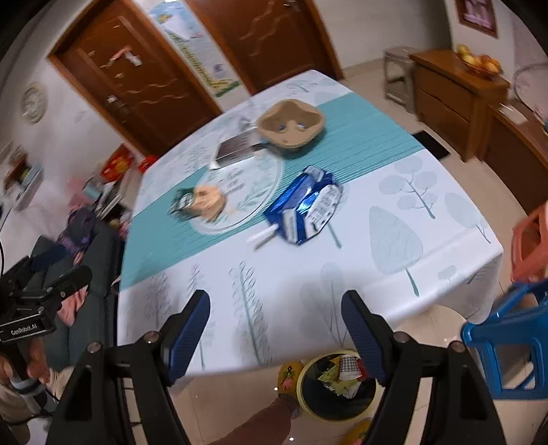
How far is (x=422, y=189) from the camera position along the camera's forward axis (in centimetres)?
22.3

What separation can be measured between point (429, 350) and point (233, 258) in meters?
0.267

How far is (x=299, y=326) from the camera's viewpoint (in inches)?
8.33

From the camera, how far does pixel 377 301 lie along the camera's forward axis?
0.621 feet

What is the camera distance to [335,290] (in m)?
0.215

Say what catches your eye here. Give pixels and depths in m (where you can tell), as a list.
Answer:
- white straw (262, 236)
- yellow trash bin (336, 386): 0.564 m
- crushed blue carton (304, 207): 0.254 m

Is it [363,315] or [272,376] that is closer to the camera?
[363,315]

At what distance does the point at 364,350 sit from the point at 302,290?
0.161 m

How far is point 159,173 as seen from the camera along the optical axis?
58.8 cm

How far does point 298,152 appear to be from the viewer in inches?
13.94

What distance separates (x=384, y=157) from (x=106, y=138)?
2358mm

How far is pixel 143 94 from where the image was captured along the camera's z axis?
61.40 inches

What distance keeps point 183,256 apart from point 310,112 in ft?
1.071

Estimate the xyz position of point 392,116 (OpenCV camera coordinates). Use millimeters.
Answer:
(821, -756, 1231)

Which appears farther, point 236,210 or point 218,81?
point 218,81

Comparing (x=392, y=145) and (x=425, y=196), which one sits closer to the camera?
(x=425, y=196)

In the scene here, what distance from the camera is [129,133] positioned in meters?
1.684

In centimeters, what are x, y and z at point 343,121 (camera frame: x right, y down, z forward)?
(12.5, -18.5, 35.0)
